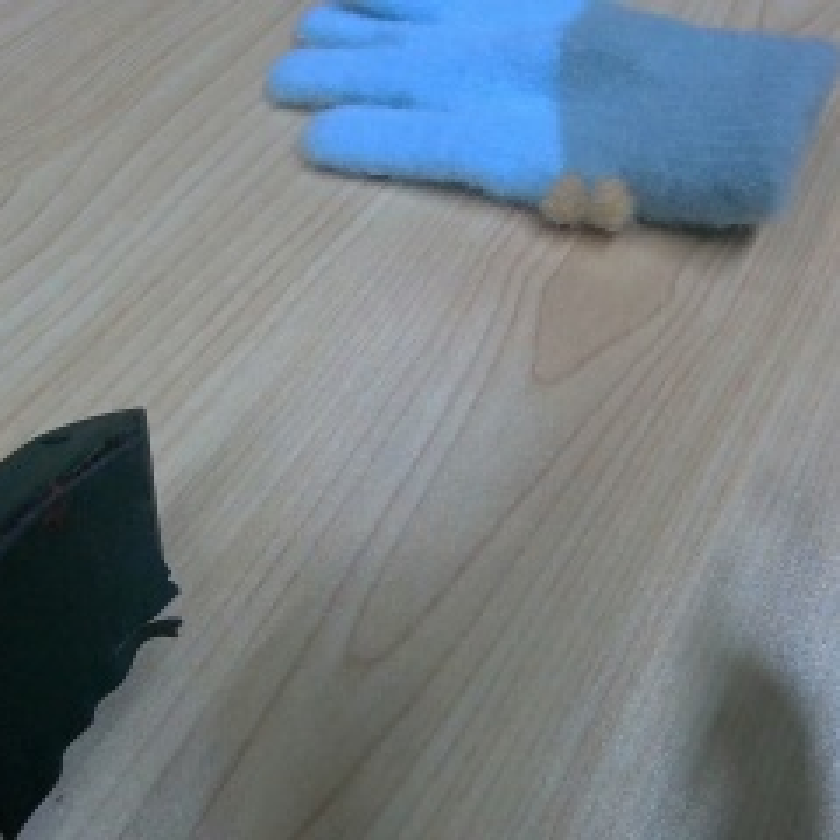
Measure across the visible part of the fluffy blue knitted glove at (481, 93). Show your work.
Real size ~ 12.4 cm
Edge pixels: (285, 58), (804, 153)
Size in pixels = sqrt((804 - 285)**2 + (153 - 58)**2) = 528 px
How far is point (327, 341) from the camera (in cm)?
14.5
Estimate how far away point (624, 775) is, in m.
0.100
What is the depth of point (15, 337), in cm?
14.8
